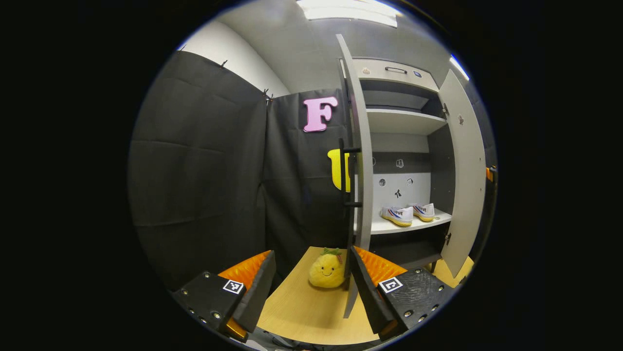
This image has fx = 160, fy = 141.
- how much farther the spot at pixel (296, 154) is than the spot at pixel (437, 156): 0.587 m
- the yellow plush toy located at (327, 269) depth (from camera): 0.568 m
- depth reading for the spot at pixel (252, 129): 1.234 m
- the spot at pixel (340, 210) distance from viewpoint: 1.095 m
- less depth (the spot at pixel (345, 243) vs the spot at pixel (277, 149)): the spot at pixel (345, 243)
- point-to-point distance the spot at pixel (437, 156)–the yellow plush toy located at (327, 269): 0.911 m
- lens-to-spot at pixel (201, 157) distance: 0.769 m
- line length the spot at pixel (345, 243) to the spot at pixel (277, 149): 1.047 m
